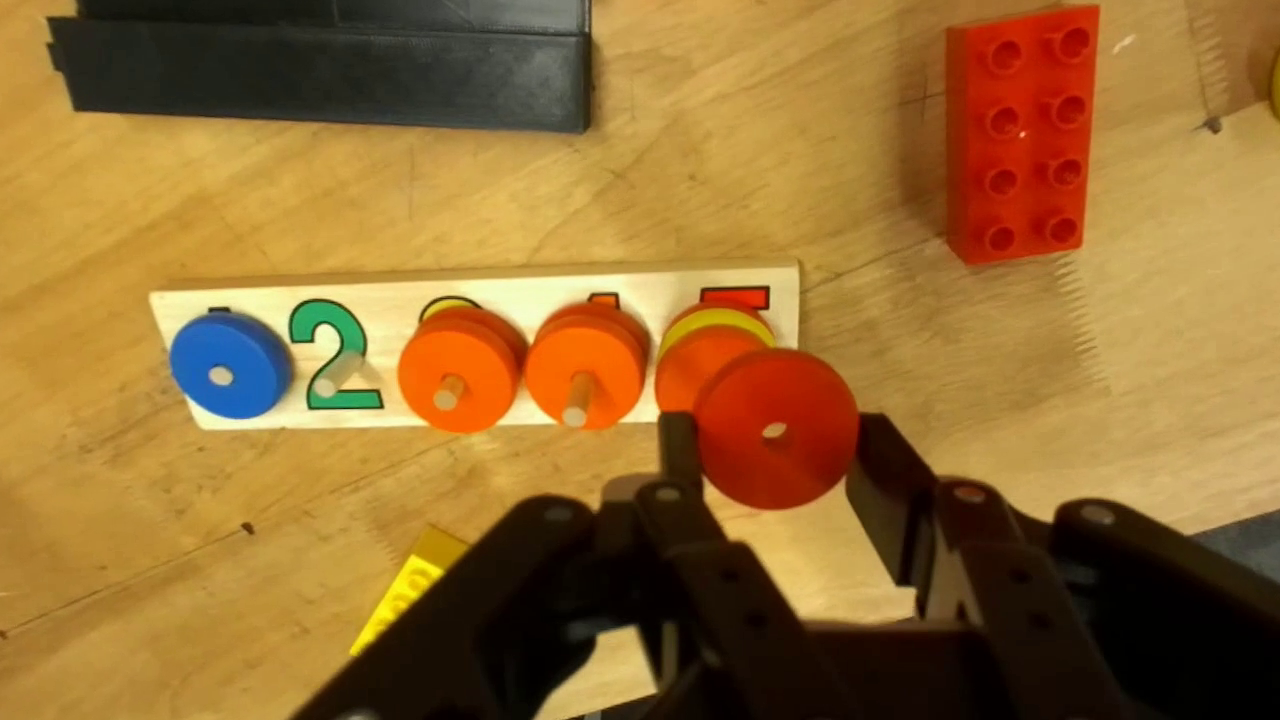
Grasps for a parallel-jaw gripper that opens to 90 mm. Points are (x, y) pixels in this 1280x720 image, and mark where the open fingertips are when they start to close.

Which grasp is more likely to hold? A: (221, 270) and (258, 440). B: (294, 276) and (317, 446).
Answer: A

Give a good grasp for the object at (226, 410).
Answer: [[169, 290], [302, 424]]

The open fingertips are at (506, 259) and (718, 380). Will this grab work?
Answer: No

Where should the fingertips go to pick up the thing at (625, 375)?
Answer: [[578, 474], [604, 237]]

